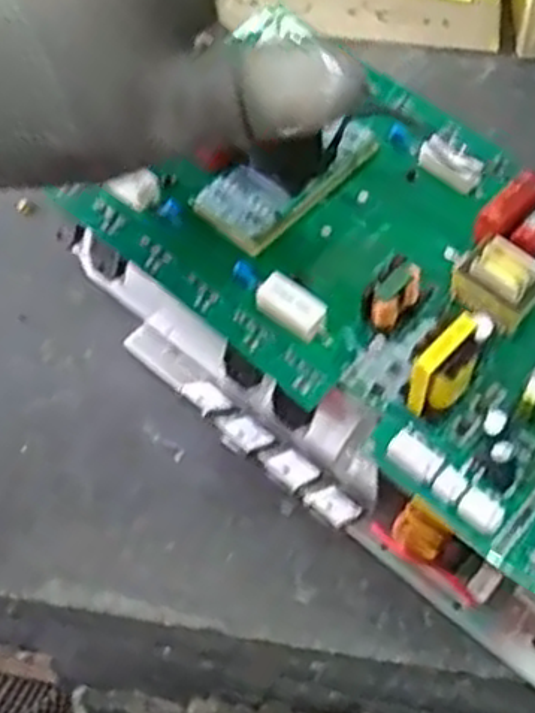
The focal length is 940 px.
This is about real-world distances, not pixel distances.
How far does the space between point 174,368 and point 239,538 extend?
8.3cm

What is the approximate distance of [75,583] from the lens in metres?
0.377

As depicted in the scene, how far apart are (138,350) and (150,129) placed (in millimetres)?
186

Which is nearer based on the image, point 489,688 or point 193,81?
point 193,81

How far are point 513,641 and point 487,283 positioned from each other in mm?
141

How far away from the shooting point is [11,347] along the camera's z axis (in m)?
0.430

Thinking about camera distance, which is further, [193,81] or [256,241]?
[256,241]

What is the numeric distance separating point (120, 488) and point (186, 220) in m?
0.121

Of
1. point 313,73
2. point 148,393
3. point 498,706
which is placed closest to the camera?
point 313,73

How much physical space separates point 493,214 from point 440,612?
153 mm

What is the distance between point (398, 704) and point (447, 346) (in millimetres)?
154

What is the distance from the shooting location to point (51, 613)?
0.374 m

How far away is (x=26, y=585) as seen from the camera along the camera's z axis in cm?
37.7

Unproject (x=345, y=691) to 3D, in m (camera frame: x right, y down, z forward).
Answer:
(0.029, 0.123, 0.351)

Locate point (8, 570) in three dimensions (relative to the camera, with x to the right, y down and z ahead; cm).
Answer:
(-9.9, 8.2, 38.0)

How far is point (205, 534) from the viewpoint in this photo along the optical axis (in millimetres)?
384

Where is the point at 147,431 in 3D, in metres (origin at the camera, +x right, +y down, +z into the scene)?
(-0.050, 0.031, 0.406)

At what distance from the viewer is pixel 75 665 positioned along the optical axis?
37.0 centimetres

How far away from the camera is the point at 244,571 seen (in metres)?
0.374

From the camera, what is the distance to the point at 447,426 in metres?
0.290

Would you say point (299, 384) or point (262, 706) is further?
point (262, 706)

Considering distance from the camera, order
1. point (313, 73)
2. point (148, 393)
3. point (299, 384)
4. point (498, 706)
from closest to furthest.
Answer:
point (313, 73) < point (299, 384) < point (498, 706) < point (148, 393)

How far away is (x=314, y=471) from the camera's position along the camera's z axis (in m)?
0.371
